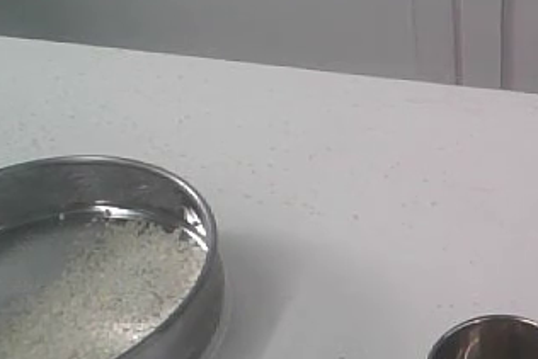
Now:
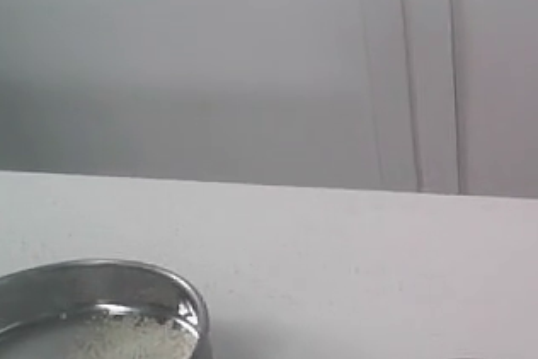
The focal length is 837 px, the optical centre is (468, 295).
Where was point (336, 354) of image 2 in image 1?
[359, 281]
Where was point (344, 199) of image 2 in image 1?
[374, 91]
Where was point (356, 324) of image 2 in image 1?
[383, 245]
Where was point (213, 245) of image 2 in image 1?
[227, 140]
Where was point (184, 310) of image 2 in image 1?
[193, 219]
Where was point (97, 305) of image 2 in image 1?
[97, 206]
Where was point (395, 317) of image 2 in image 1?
[427, 239]
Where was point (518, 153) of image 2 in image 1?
out of view
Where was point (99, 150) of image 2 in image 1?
[111, 8]
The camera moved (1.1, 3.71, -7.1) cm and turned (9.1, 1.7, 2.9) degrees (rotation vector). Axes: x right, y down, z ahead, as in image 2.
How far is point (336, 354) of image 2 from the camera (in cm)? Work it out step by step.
Same point in image 1: (359, 281)
Lens distortion: small
Without the rotation = (359, 281) rotated by (-9.1, -1.7, -2.9) degrees = (335, 421)
Disparity in y = 421 - 354 = 67 px
Pixels from centre = 421 - 295 = 126 px
Depth = (focal length · move down - pixels from centre · move ahead) / disparity = (837 · 3.71 - 126 · (-7.1)) / 67 = (3105.27 - (-894.6)) / 67 = 3999.87 / 67 = 59.7 cm
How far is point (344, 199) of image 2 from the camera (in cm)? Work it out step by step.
Same point in image 1: (374, 91)
Lens distortion: small
Without the rotation = (374, 91) rotated by (-9.1, -1.7, -2.9) degrees = (345, 233)
Disparity in y = 233 - 199 = 34 px
Pixels from centre = 233 - 295 = -62 px
Depth = (focal length · move down - pixels from centre · move ahead) / disparity = (837 · 3.71 - (-62) · (-7.1)) / 34 = (3105.27 - 440.2) / 34 = 2665.07 / 34 = 78.4 cm
